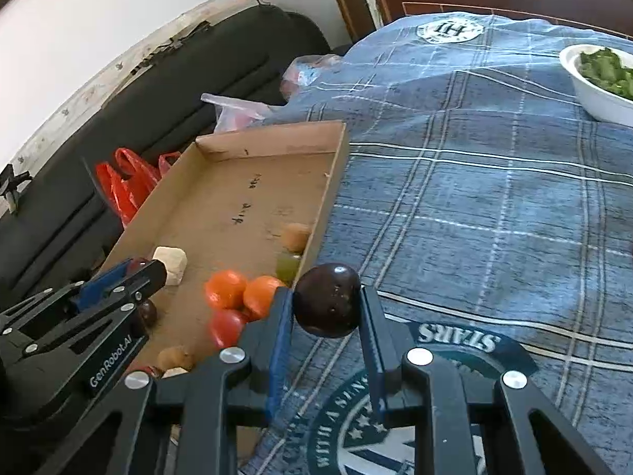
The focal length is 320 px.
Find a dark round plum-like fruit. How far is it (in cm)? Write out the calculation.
Position in the image: (328, 292)
Opposite edges: (326, 263), (326, 337)
Size in the image = 337 - 263 = 74 px
Physical size ≈ 2.8 cm
Depth = focal length * physical size / size in the image = 320 * 2.8 / 74 = 12.1 cm
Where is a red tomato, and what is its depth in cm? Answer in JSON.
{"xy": [225, 325], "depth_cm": 19.0}
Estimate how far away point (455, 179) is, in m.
0.248
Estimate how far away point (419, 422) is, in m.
0.059
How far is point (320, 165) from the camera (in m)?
0.317
